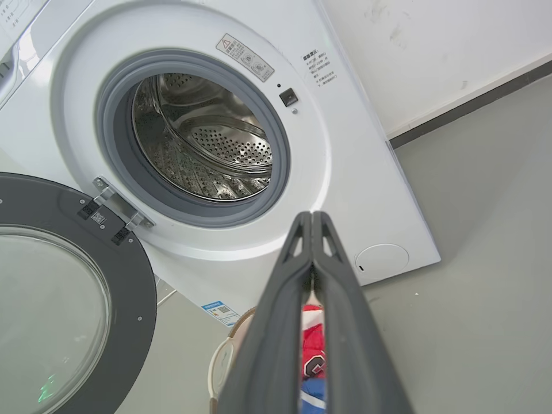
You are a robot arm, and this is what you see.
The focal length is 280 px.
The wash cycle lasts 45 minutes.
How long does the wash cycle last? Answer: 45 minutes
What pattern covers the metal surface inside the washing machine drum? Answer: Small round holes
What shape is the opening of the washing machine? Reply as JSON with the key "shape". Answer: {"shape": "round"}
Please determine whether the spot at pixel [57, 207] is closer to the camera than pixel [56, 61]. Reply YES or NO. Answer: NO
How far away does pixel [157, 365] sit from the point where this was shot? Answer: Maybe 98.3 centimeters.
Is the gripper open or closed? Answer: Closed
